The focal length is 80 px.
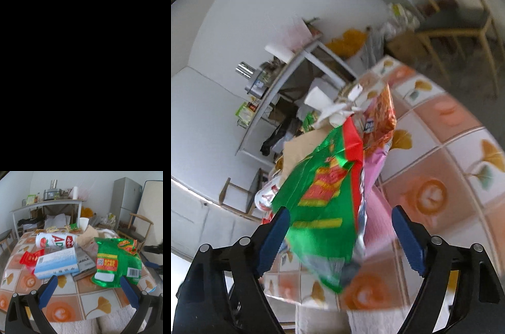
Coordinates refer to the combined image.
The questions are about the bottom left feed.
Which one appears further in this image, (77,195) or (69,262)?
(77,195)

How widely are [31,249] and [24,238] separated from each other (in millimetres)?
196

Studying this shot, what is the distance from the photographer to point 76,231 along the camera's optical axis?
1.746ft

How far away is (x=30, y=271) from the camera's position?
22.1 cm

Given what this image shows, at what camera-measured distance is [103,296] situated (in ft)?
0.567

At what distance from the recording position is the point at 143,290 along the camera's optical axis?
0.173 meters

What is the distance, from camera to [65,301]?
0.521 ft

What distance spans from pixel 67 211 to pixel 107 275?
188.8 cm

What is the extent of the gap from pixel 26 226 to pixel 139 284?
151.8 cm

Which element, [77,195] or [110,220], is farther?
[110,220]

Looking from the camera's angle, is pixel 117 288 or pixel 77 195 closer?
pixel 117 288

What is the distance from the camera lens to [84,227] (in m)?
0.548

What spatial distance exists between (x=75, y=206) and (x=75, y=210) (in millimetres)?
109

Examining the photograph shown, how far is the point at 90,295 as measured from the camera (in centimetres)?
17.8

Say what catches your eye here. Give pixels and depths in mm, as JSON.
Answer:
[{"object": "green snack bag", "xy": [117, 263], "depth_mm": 174}, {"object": "counter", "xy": [65, 301], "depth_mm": 159}, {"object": "pale blue box", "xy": [58, 264], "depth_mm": 195}, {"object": "white bottle", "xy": [55, 241], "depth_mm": 268}, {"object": "red wrapper", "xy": [30, 257], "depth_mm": 254}, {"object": "grey box", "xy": [84, 266], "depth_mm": 217}]

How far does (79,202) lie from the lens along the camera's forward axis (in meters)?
0.811

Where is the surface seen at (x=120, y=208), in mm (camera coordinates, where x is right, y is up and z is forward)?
(882, 1030, 1418)

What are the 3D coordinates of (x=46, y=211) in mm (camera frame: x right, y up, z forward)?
(-955, 1096, 1729)
